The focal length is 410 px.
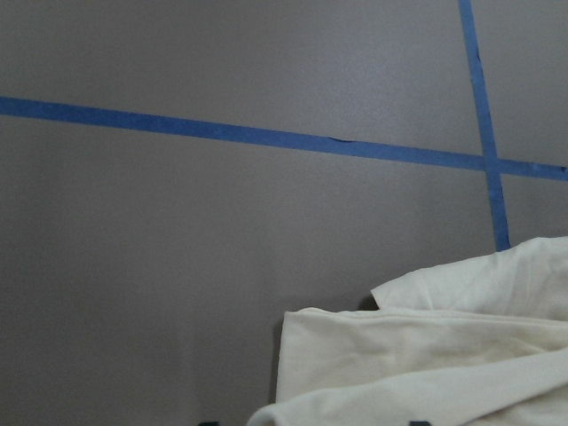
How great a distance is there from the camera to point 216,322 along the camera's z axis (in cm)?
19.1

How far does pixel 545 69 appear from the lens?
0.285 m

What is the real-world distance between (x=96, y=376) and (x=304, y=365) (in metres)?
0.089

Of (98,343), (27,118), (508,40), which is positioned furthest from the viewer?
(508,40)

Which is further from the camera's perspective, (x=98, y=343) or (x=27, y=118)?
(x=27, y=118)

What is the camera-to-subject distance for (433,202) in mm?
233

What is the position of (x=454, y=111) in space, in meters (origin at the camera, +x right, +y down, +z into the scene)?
(0.106, -0.065, 0.257)

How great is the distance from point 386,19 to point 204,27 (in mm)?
119

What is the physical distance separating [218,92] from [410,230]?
0.427ft

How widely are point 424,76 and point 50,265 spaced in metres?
0.236

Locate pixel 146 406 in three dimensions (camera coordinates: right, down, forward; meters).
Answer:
(-0.058, 0.081, 0.175)

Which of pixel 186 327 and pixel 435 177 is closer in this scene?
pixel 186 327

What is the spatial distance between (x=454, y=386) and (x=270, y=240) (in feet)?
0.363

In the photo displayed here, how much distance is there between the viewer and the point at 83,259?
0.189 metres

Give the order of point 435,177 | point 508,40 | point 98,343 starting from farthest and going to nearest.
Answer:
point 508,40 → point 435,177 → point 98,343

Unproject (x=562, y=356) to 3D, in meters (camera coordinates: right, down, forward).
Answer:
(0.140, 0.071, 0.207)

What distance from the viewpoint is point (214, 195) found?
21.0 centimetres

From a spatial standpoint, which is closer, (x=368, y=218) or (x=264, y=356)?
(x=264, y=356)

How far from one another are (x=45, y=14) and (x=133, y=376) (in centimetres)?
19.7

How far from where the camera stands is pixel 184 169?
21.2 centimetres

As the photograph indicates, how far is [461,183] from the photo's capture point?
9.47 inches

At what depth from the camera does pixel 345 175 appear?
9.00 inches

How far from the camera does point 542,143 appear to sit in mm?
264
